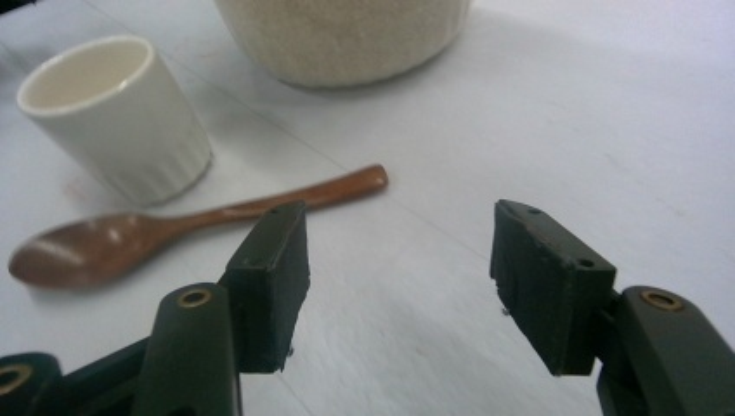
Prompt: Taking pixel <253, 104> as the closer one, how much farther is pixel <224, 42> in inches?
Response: 2.5 in

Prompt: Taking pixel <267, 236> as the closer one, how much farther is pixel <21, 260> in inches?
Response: 3.8 in

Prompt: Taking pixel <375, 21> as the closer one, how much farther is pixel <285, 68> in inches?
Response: 1.3 in

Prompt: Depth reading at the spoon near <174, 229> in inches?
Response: 7.5 in

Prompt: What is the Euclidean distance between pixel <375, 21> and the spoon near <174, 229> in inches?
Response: 5.9 in

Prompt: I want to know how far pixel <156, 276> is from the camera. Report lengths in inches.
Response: 7.2 in

